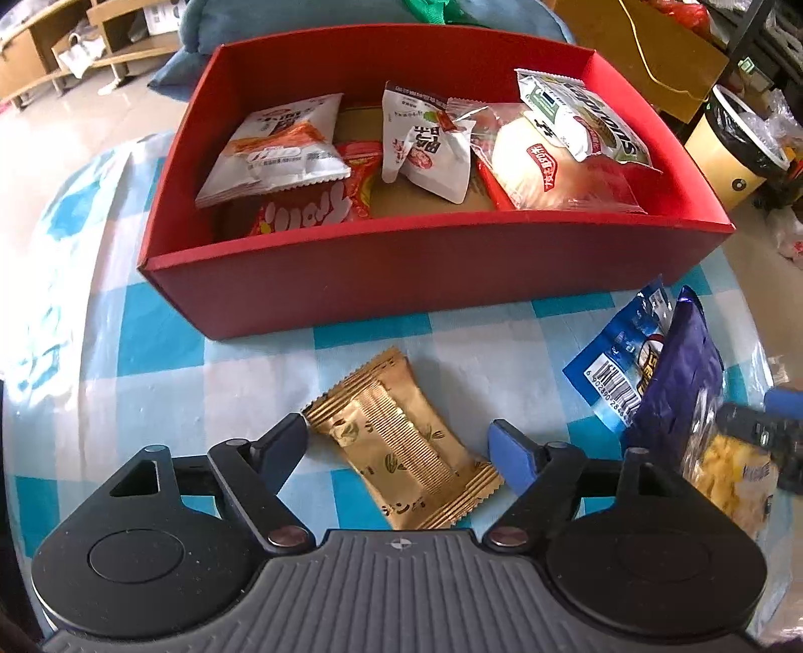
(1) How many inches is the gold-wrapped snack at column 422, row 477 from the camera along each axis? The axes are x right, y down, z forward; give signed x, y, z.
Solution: (0.3, 2.1, 5.6)
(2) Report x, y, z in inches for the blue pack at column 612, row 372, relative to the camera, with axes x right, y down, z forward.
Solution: (4.0, 0.6, 6.3)
